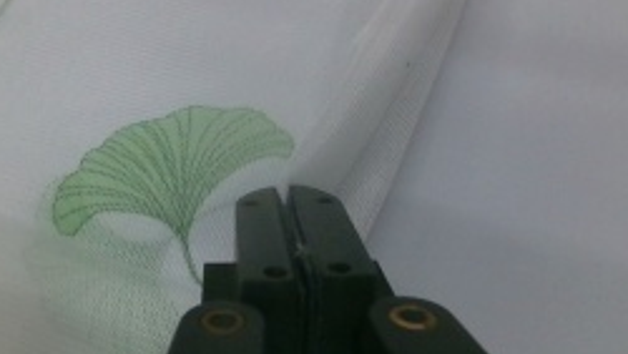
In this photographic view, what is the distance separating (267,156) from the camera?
139mm

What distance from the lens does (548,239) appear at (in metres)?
0.138

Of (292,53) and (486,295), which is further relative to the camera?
(292,53)

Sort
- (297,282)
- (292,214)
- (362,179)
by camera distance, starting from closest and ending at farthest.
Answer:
(297,282), (292,214), (362,179)

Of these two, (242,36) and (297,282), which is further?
(242,36)

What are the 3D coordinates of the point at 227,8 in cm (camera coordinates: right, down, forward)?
(-2.8, -5.3, 17.1)

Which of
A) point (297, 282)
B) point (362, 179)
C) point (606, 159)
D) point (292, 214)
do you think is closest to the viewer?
point (297, 282)

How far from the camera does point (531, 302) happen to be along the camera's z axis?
131mm

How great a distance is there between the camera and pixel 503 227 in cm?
13.9

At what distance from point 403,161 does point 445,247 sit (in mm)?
24

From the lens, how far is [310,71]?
155 mm

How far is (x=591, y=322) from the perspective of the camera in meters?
0.129

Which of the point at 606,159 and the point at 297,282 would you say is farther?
the point at 606,159

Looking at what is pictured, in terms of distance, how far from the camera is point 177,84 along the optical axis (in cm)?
16.2

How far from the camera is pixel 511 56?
16.1 centimetres

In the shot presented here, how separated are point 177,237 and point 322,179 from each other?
3.7cm

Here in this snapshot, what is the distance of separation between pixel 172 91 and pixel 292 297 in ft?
0.328

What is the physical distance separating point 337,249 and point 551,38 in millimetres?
112

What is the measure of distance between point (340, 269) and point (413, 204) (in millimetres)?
48

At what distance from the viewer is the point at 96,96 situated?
0.161 metres

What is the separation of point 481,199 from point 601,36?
0.063 m

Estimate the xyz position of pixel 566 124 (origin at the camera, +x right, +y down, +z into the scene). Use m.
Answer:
(0.065, -0.013, 0.153)

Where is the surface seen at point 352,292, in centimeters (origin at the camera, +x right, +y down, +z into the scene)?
(0.5, 1.6, 7.8)
